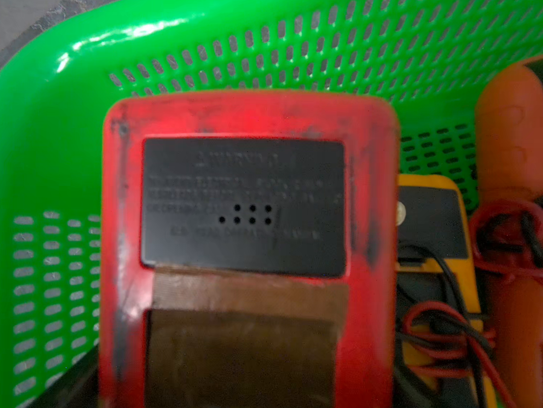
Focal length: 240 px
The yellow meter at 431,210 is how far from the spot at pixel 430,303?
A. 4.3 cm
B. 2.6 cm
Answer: A. 4.3 cm
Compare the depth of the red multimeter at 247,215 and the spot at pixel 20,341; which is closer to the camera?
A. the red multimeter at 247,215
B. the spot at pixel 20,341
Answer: A. the red multimeter at 247,215
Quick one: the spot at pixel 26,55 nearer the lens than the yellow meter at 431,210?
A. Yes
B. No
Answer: A. Yes
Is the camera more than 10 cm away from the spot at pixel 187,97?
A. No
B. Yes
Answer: A. No
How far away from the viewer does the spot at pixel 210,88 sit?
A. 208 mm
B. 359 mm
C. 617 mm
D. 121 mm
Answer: D. 121 mm
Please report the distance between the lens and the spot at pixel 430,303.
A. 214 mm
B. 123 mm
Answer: B. 123 mm
